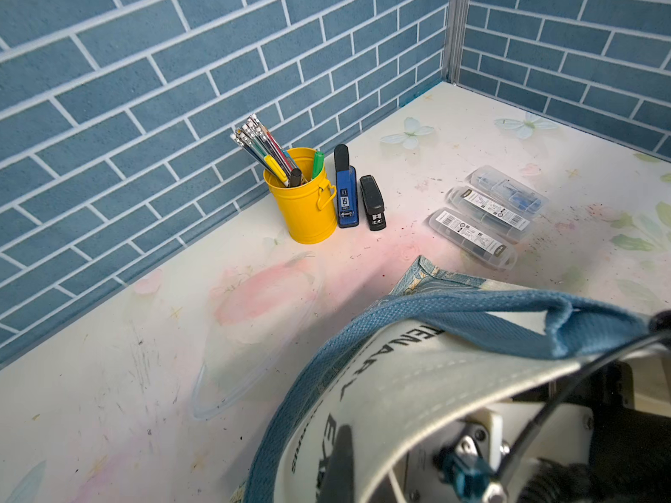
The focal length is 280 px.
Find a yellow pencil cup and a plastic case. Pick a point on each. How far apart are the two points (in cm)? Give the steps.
Yellow pencil cup: at (306, 202), depth ≈ 43.8 cm
Plastic case: at (450, 223), depth ≈ 46.9 cm
Gap across the image ≈ 23.4 cm
Depth gap = 46.9 − 43.8 = 3.1 cm
Straight-line distance = √(gap across the image² + depth gap²) = √(23.4² + 3.1²) = 23.6 cm
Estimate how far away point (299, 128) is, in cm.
58.0
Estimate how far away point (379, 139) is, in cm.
64.6
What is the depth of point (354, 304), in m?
0.424
